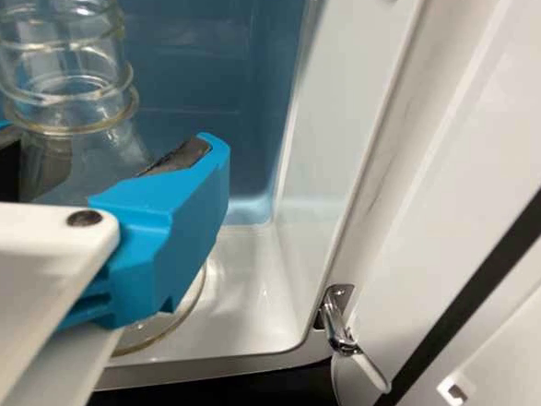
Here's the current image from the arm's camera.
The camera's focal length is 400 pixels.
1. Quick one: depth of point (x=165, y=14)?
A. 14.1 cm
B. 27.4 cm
B.
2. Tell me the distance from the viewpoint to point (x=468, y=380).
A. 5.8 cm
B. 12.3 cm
B.
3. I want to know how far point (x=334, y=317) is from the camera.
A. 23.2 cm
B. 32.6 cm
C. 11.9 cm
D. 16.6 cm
D.
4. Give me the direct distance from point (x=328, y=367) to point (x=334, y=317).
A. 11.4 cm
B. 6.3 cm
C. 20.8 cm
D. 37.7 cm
B.
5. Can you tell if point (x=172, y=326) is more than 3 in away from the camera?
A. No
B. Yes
B.
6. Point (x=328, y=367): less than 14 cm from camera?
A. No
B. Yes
A.
